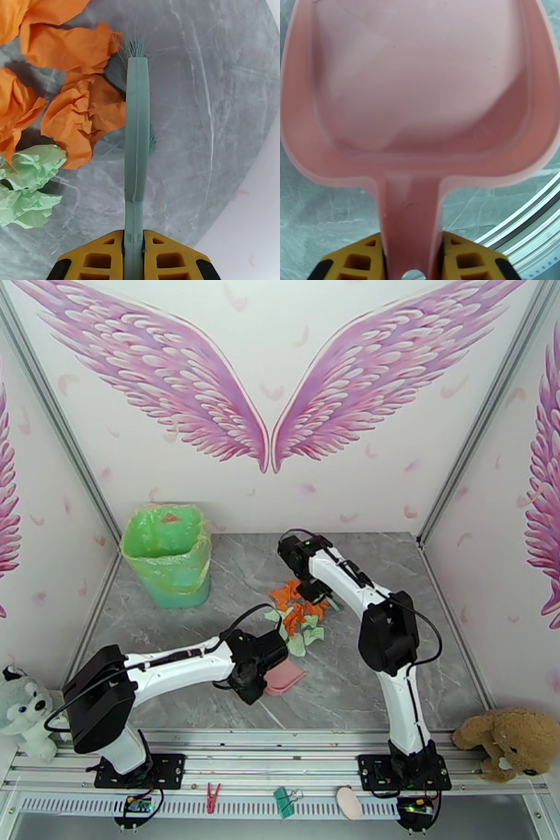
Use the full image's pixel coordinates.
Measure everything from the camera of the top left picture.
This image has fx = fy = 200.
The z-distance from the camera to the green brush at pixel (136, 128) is 75 millimeters.
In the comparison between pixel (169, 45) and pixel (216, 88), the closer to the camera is pixel (169, 45).
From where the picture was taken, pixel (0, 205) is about 135 millimeters away.
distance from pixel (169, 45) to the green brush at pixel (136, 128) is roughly 135 millimeters
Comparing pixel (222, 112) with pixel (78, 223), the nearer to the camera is pixel (78, 223).
